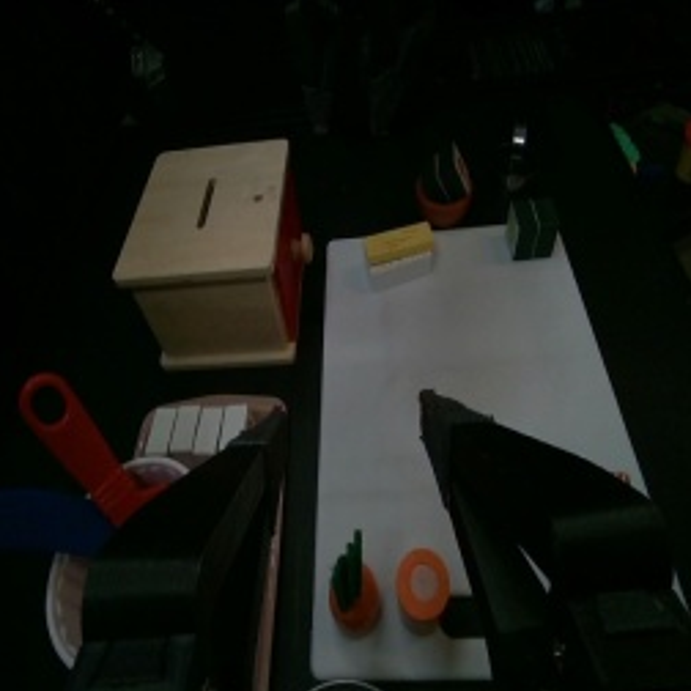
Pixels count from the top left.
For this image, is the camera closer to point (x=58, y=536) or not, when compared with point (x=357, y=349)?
yes
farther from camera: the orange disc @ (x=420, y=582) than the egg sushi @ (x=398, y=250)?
no
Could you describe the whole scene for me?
Two black gripper fingers reach over a dark surface, with a white board on the right holding several toy food pieces. On the left is a pale wooden box with a slot in its top and a red side, and nearer the camera there is a tray of white blocks beside a red-handled utensil. The lighting is dim and the background is mostly black.
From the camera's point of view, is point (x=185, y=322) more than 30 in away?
no
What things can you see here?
I can see a wooden box with a slot, a white board, toy food pieces, a red-handled utensil, a tray with white blocks and the black gripper fingers.
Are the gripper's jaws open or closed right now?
They are open.
